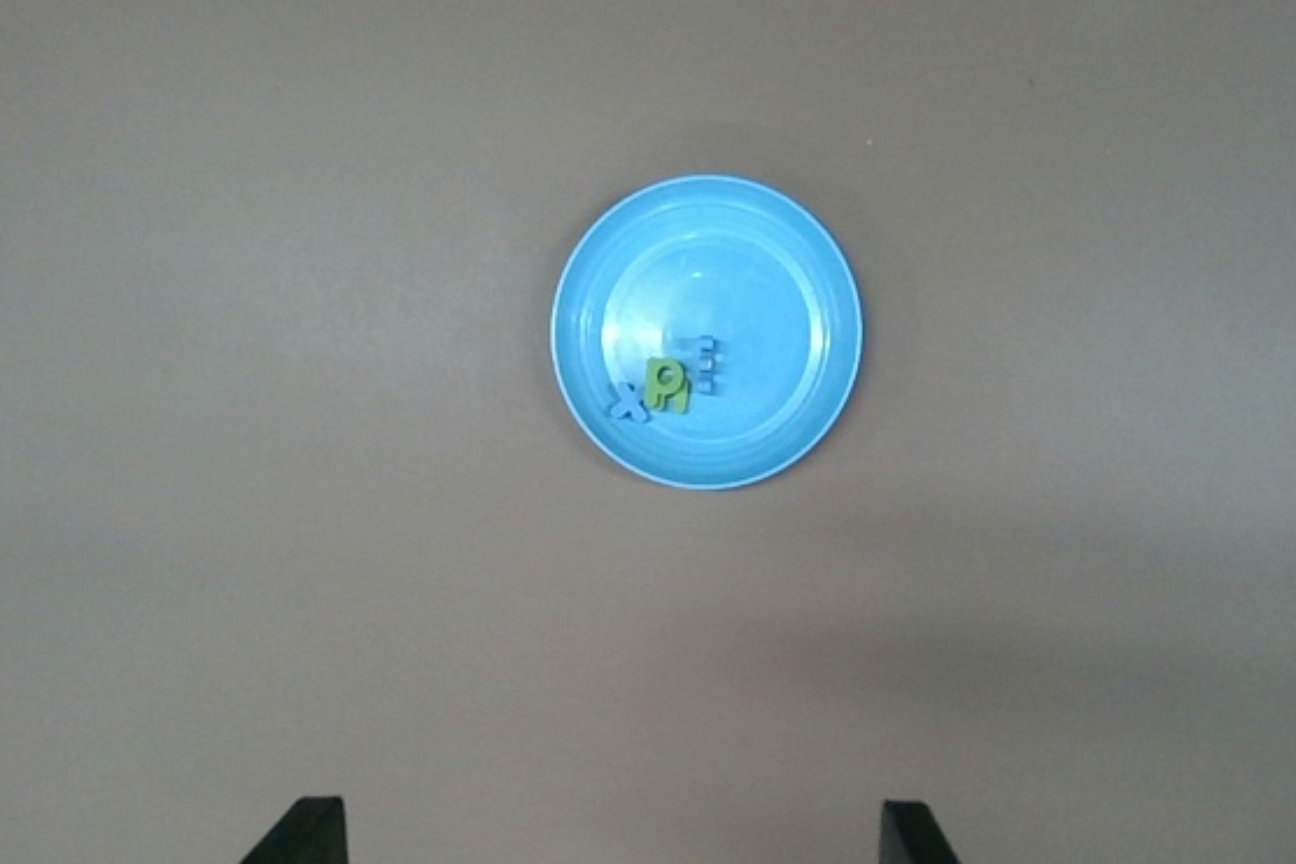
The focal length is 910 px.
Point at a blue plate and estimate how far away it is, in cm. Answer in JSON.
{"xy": [705, 303], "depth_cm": 59.4}
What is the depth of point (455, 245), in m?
0.599
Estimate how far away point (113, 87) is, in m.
0.592
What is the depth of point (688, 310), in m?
0.595
